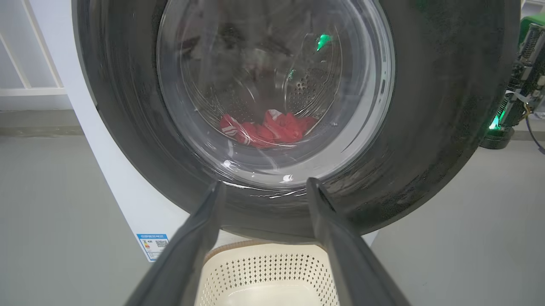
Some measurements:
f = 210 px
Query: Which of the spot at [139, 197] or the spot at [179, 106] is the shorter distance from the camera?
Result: the spot at [179, 106]
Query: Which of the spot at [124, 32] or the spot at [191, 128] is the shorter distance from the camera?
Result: the spot at [124, 32]
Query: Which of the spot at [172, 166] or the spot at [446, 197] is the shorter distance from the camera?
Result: the spot at [172, 166]
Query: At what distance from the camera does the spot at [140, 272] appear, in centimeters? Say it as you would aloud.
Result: forty-nine centimetres
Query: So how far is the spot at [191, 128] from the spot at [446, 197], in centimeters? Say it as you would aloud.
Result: ninety-two centimetres
